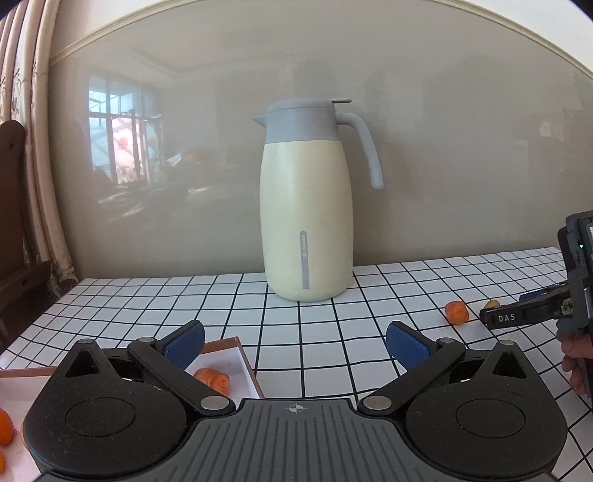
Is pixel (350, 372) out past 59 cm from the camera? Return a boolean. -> False
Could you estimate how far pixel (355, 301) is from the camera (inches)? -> 15.0 in
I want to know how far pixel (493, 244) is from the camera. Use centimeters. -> 50.6 cm
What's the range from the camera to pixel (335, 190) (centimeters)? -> 34.5 cm
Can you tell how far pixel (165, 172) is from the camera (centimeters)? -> 45.5 cm
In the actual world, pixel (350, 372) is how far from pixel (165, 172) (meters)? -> 0.446 m
